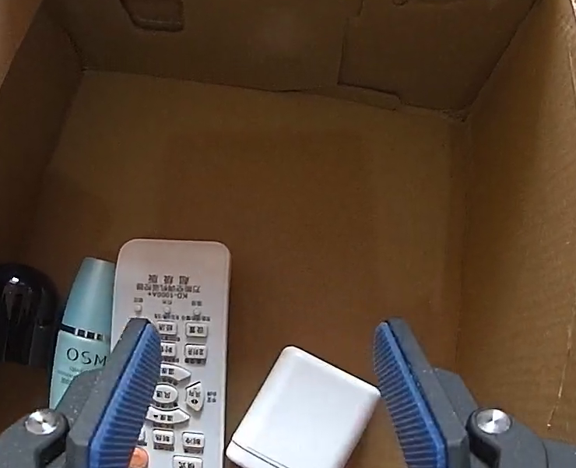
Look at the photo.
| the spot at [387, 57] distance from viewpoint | 20.1 cm. |
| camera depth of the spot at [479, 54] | 18.5 cm. |
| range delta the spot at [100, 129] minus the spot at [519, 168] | 7.2 cm. |
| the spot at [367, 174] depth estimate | 22.6 cm. |
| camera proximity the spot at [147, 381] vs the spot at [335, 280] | The spot at [147, 381]. |
